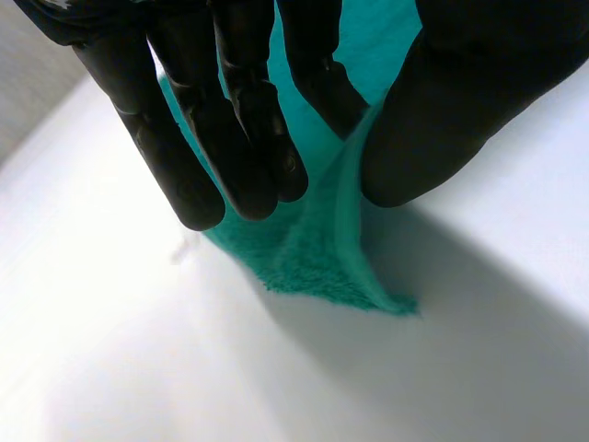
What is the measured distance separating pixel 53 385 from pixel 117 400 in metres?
0.074

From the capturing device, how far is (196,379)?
0.218m

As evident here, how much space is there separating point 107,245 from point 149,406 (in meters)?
0.161

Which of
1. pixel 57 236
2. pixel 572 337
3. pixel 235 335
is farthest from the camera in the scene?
pixel 57 236

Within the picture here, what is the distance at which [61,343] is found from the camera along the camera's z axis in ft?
0.962

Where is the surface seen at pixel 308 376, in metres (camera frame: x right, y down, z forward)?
(0.007, 0.080, 0.190)

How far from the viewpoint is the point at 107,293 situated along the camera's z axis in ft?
0.965

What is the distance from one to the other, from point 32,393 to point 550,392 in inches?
13.67

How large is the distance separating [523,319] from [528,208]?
5.6 cm

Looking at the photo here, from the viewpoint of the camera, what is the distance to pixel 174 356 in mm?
232

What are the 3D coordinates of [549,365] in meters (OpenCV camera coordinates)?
(0.107, 0.059, 0.151)

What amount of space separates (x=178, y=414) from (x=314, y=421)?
0.291ft

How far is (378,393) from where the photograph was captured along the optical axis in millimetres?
174

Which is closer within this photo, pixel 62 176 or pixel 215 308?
pixel 215 308

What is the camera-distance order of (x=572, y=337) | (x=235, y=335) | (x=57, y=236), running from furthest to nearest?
(x=57, y=236) > (x=235, y=335) > (x=572, y=337)

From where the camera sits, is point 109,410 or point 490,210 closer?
point 490,210

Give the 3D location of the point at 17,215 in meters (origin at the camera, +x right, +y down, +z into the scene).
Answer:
(-0.387, -0.011, 0.500)

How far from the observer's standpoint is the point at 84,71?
24.66 inches

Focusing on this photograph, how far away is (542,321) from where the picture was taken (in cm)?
15.8

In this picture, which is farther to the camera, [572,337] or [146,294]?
[146,294]

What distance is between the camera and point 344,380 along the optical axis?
0.183 meters

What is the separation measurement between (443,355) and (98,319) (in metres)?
0.253

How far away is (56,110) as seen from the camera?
63.6cm
